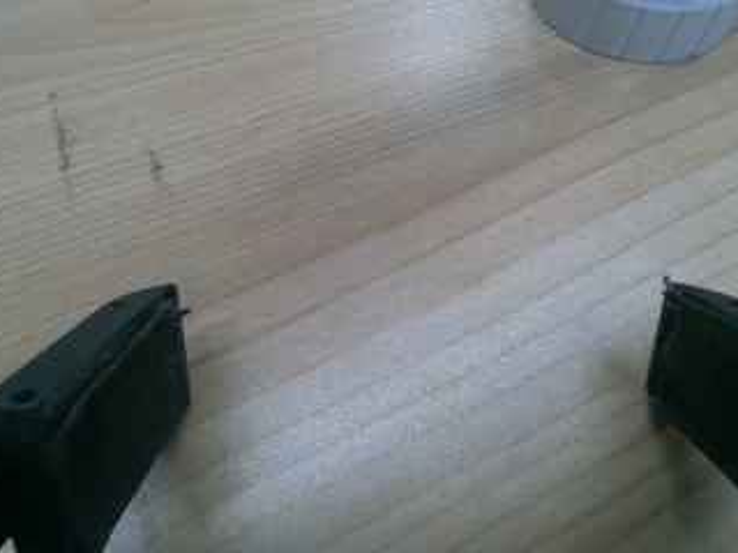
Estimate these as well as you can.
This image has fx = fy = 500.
- distance from camera to the point at 176,521: 8.7 cm
- 3D dist the point at 326,489 to the point at 125,118: 10.6 cm
- the point at 277,51 vs the point at 626,508 nearer camera: the point at 626,508
- distance from the point at 462,217 to the point at 626,508: 6.5 cm
- nearer of the point at 125,118 and the point at 499,268: the point at 499,268
- the point at 326,489 depth: 8.9 cm
- the point at 462,217 camera distance: 11.6 cm
- straight-line distance the point at 277,51 to the point at 499,268: 8.9 cm
